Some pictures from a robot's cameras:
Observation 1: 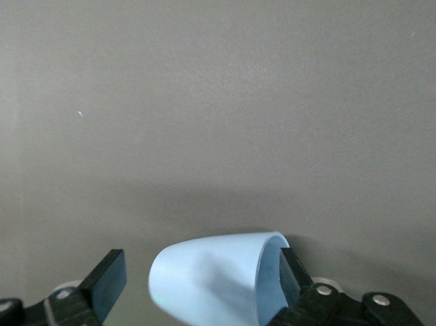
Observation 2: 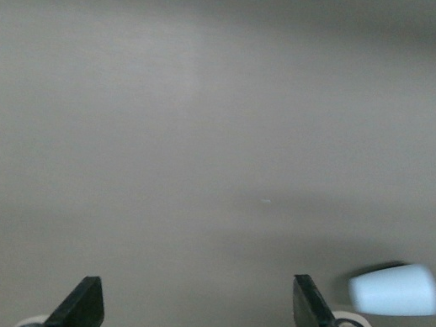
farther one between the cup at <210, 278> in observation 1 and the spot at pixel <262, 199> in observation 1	spot at pixel <262, 199> in observation 1
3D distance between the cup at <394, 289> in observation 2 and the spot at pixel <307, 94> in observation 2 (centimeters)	33.9
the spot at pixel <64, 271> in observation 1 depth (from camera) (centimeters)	36.8
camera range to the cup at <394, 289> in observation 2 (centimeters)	50.7
